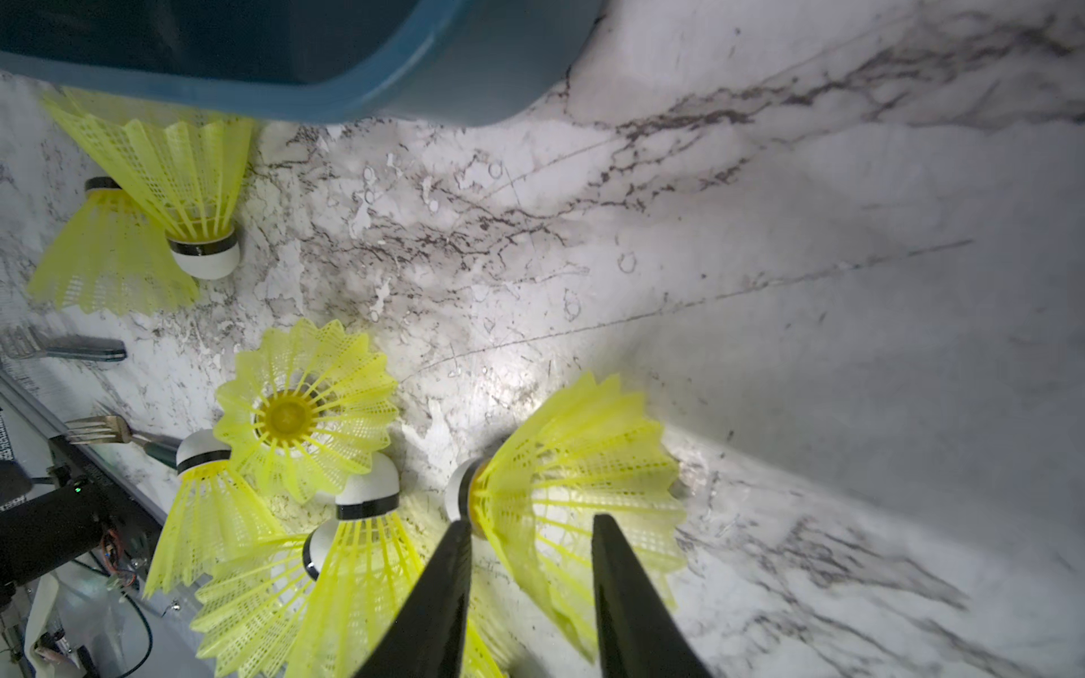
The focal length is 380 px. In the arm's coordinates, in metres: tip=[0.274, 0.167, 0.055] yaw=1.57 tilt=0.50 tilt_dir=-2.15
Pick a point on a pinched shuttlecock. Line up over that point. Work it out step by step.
Pinched shuttlecock: at (311, 413)
Where the gripper would land: (568, 483)
Gap right in the picture ≈ -0.119 m
Gap up in the picture ≈ 0.001 m
Picture right, in the arm's axes = (cos(yaw), sin(yaw)) = (cos(1.57), sin(1.57)) = (0.001, 1.000)
Picture up, in the arm's axes = (-sin(yaw), cos(yaw)) = (-1.000, 0.001)
Move = gap right × picture right + gap up × picture up = -0.119 × (0.001, 1.000) + 0.001 × (-1.000, 0.001) = (-0.001, -0.119) m
New position = tip + move = (0.274, 0.167) + (-0.001, -0.119) = (0.273, 0.048) m
Distance to move = √((-0.001)² + (-0.119)²) = 0.119 m
Lined up before moving (within 0.02 m)? 0.119 ≥ 0.02, so no
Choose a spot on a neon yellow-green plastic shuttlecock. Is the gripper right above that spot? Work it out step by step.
Neon yellow-green plastic shuttlecock: at (254, 599)
Where the gripper would land: (568, 483)
Gap right in the picture ≈ -0.160 m
Gap up in the picture ≈ -0.096 m
Picture right, in the arm's axes = (cos(yaw), sin(yaw)) = (cos(1.57), sin(1.57)) = (0.001, 1.000)
Picture up, in the arm's axes = (-sin(yaw), cos(yaw)) = (-1.000, 0.001)
Move = gap right × picture right + gap up × picture up = -0.160 × (0.001, 1.000) + (-0.096) × (-1.000, 0.001) = (0.096, -0.160) m
New position = tip + move = (0.274, 0.167) + (0.096, -0.160) = (0.370, 0.007) m
Distance to move = √(0.096² + (-0.160)²) = 0.187 m
Lined up (within 0.02 m)? 0.187 ≥ 0.02, so no
